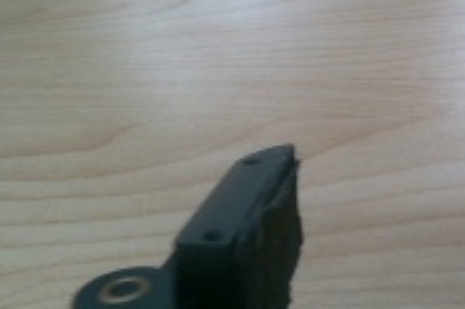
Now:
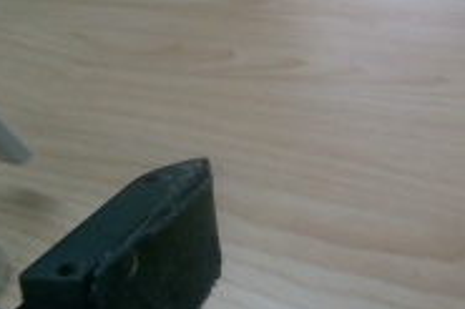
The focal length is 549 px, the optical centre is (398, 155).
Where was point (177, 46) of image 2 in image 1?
out of view
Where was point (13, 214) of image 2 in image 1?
out of view
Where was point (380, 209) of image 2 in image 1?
[33, 120]
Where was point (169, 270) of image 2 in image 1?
on the gripper
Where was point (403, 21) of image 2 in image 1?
out of view
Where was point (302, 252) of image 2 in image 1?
out of view
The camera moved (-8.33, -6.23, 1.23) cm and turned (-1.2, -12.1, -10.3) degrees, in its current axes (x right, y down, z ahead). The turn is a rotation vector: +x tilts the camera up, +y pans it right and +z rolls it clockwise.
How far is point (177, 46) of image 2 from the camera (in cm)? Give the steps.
Match in image 1: out of view, so can't triangulate
Estimated depth ≈ 34.9 cm
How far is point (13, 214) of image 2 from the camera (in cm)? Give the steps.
Match in image 1: out of view, so can't triangulate
Estimated depth ≈ 25.2 cm
